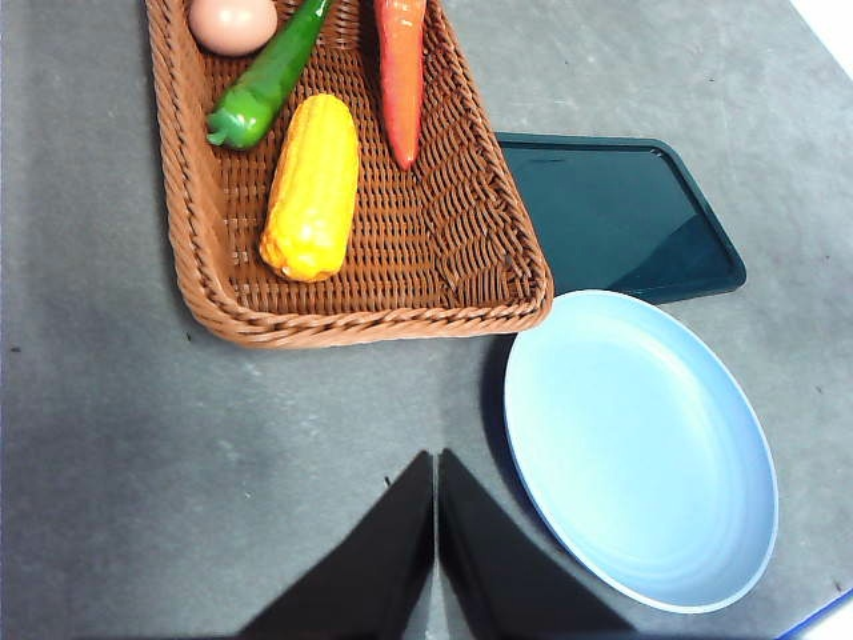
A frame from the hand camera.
gripper move toward the carrot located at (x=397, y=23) (inches; count right and up and forward as positive) ... (-1.1, 4.6, 13.9)
EE-frame vertical error the green pepper (inches; use signs: + is up) ... 2.4
the wicker basket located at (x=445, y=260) forward distance from tips along the tool axis (inches) ... 10.7
the green pepper left or right of hand ... left
tool tip to the green pepper along axis (inches) ... 10.3
the wicker basket L-R distance from jaws (inches; use signs: + is right) ... 0.2
